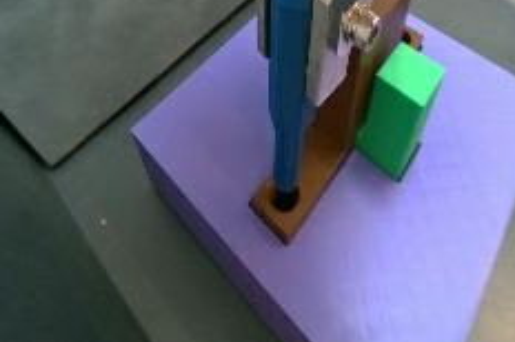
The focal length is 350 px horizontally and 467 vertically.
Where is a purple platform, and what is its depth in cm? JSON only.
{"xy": [380, 294], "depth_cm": 19.5}
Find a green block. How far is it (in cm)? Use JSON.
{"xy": [405, 89], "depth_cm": 19.8}
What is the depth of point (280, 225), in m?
0.20
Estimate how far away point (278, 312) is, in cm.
20.0
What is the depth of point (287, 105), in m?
0.15
